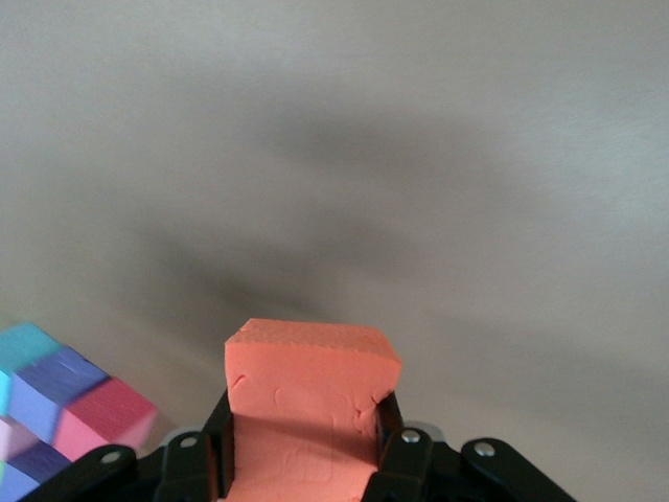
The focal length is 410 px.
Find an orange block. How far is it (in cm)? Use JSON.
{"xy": [307, 382], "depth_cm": 13.2}
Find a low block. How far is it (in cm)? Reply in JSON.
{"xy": [24, 342], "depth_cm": 43.9}
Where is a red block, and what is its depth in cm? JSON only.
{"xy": [112, 413], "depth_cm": 40.2}
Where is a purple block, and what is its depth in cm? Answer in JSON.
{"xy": [61, 377], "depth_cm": 41.5}
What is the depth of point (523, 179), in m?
0.26
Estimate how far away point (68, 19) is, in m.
0.34
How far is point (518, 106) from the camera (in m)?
0.25
